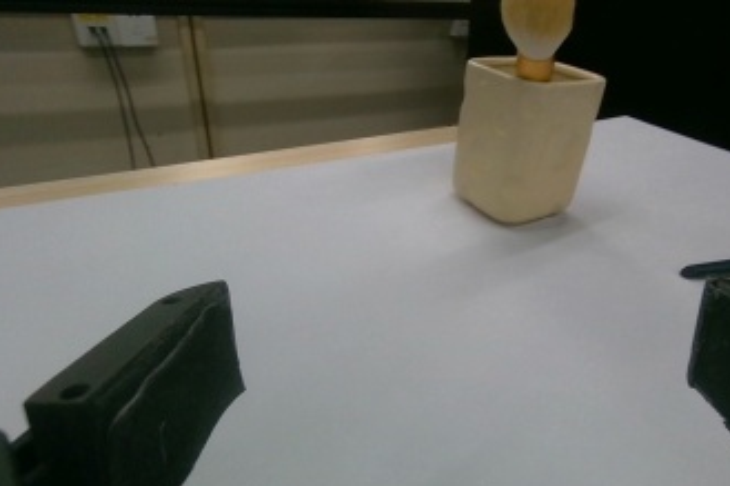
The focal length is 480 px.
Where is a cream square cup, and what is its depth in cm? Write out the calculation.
Location: (526, 118)
Edges: (515, 222), (534, 84)
Span in the image = √((534 − 515)² + (222 − 84)²) = 139 px
Physical span ≈ 10.0 cm
Distance from the camera = focal length × physical span ÷ span in the image = 480 × 10.0 ÷ 139 = 34.5 cm
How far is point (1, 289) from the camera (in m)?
0.263
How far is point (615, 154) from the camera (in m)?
0.543
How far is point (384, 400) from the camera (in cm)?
22.1
